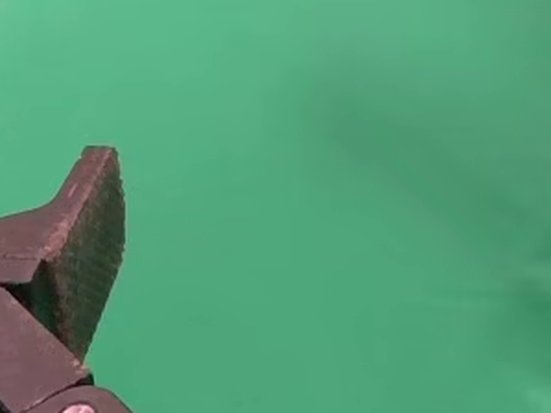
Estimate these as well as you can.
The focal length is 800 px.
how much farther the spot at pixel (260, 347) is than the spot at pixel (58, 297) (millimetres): 189
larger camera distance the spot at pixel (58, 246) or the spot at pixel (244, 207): spot at pixel (244, 207)
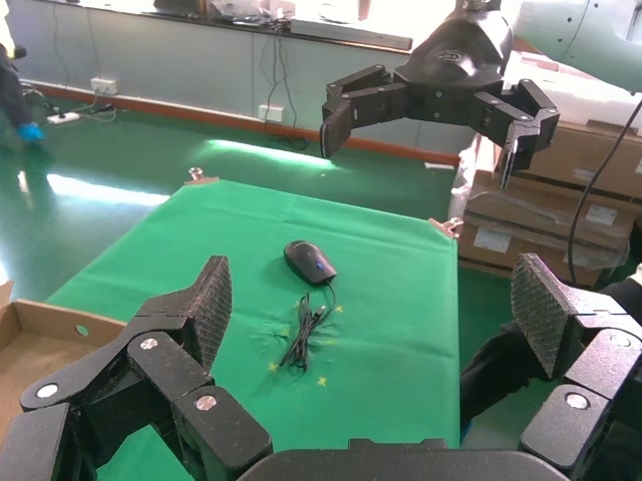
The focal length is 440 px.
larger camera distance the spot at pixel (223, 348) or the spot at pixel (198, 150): spot at pixel (198, 150)
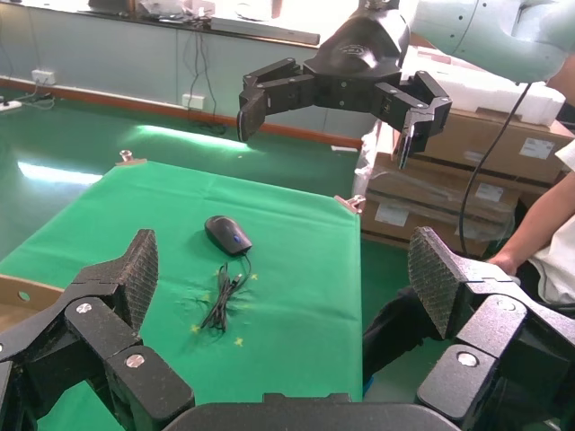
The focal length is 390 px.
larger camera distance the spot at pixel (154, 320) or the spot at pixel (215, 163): spot at pixel (215, 163)
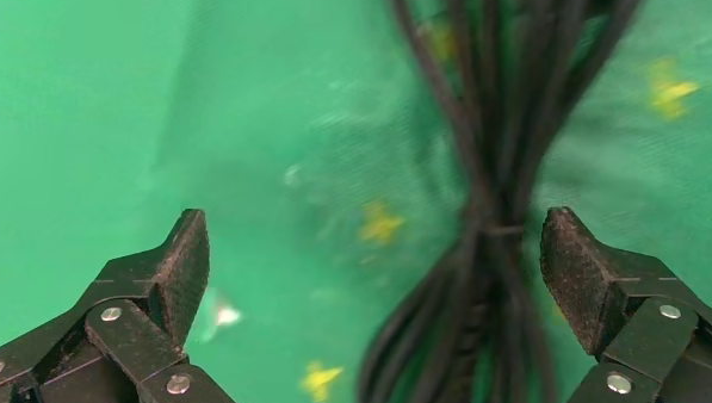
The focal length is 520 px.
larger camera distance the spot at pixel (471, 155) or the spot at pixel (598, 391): spot at pixel (471, 155)
